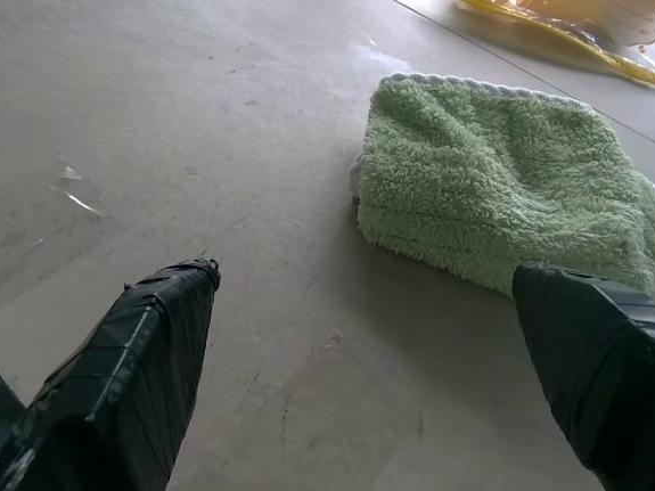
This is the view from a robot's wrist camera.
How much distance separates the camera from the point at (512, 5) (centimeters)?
39.1 cm.
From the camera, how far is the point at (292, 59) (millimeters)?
287 mm.
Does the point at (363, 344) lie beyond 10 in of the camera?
No.
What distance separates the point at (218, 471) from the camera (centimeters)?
13.3 cm.
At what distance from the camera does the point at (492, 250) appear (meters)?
0.182 m.
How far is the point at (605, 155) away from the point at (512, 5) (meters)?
0.243 m.
